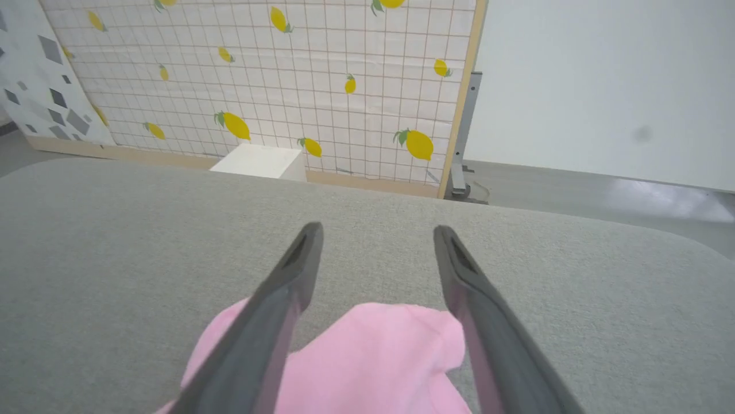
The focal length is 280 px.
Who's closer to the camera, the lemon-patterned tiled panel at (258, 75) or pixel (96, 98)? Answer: Going with the lemon-patterned tiled panel at (258, 75).
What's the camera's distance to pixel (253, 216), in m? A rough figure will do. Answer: About 0.33 m.
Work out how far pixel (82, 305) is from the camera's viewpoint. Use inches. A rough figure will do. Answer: Maybe 9 in.
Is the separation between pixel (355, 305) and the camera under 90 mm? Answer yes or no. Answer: no
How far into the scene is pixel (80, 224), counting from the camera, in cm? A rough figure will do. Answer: 31 cm, roughly.
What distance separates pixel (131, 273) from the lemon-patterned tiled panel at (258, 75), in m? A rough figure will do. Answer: roughly 0.71 m
